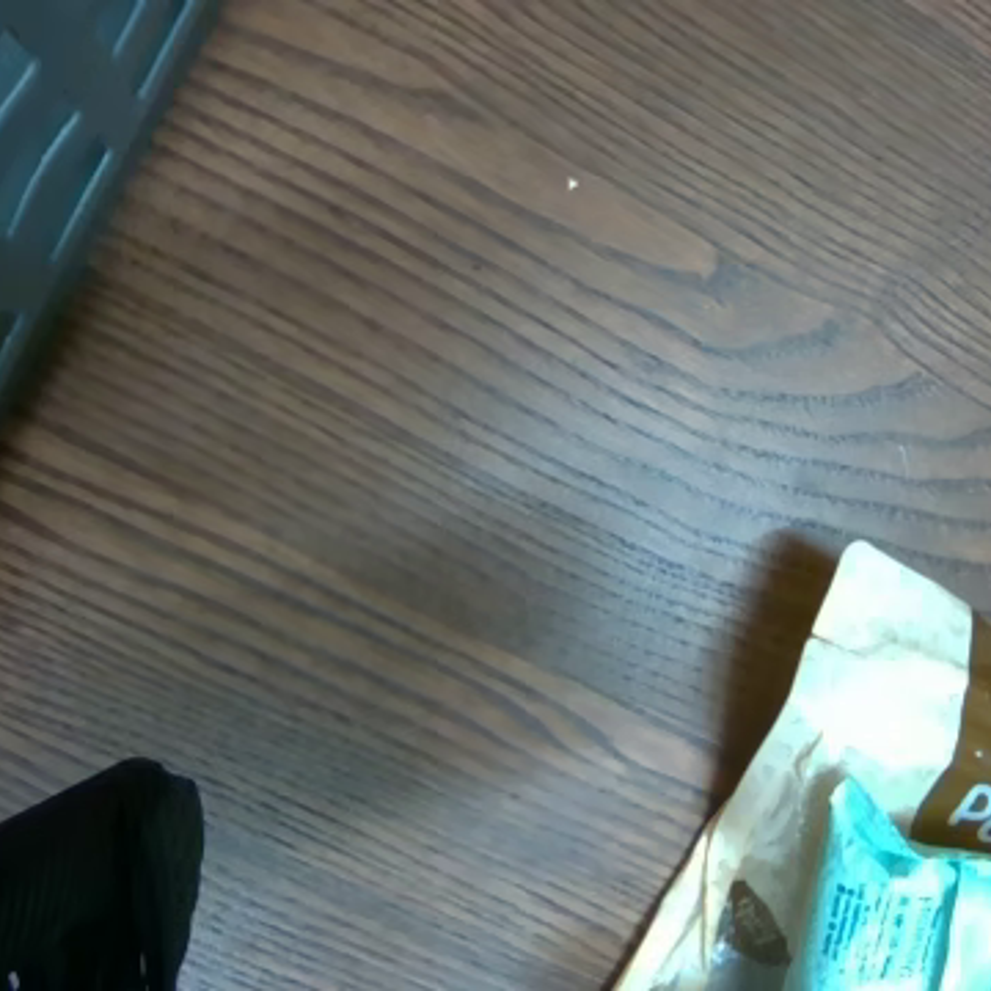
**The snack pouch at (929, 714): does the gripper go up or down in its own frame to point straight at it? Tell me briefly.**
The gripper should go down.

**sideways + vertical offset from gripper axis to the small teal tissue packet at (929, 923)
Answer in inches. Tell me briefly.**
Go 2.8 in right and 3.9 in down.

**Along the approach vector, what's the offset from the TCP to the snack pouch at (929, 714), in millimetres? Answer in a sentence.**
The approach-axis offset between the TCP and the snack pouch at (929, 714) is 102 mm.

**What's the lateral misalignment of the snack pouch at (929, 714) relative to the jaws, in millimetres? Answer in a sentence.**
The lateral shift required before the jaws line up with the snack pouch at (929, 714) is 77 mm right.

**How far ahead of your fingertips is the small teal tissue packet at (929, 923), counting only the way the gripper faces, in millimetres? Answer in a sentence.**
The small teal tissue packet at (929, 923) lies ahead of the gripper tips, along the gripper axis, by 65 mm.

